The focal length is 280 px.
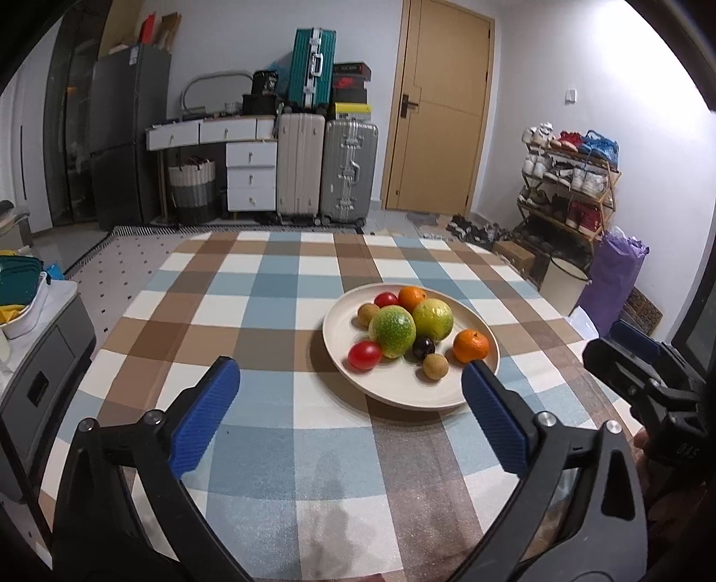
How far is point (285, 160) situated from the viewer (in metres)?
1.63

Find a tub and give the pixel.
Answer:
(33, 316)

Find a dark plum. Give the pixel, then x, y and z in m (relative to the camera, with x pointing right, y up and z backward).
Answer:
[423,348], at (0.074, -0.070, -0.269)

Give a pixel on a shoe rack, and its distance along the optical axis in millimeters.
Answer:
(568,188), 1098 millimeters

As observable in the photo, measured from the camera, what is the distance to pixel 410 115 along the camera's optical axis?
6.526 ft

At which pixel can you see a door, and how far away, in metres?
(442, 112), 1.995 metres

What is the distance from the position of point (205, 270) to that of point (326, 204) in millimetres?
1511

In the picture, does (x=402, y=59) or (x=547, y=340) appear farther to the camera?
(x=402, y=59)

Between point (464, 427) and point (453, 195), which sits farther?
point (453, 195)

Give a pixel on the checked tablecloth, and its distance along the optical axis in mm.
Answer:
[278, 313], 330 mm

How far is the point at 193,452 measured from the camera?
63 millimetres

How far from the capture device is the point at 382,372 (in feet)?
0.86

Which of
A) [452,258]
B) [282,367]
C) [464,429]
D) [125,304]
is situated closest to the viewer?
[464,429]

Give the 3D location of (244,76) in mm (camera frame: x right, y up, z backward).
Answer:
(-822, 1569, -1578)

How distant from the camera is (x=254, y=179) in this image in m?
1.66

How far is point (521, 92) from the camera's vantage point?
1591 millimetres

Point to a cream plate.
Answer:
(394, 394)

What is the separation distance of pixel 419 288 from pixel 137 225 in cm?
215.3

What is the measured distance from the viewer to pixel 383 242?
0.57 meters

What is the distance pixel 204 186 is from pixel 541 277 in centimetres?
224.8

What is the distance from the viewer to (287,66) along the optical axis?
5.265 feet

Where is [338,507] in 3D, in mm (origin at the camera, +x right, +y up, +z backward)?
(-9, -159, -144)

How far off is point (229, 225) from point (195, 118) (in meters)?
0.82
